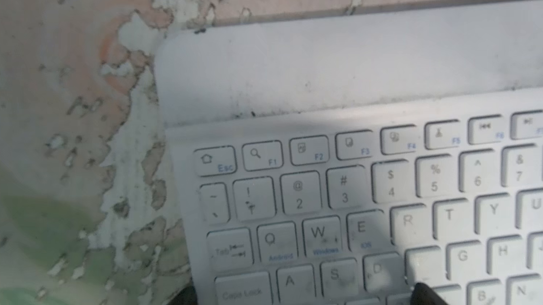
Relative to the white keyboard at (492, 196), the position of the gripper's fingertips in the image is lower.
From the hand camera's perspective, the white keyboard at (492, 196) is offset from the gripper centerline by 30 millimeters up.
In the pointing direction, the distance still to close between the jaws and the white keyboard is 10 millimeters.
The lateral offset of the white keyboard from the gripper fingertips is 69 millimeters right.
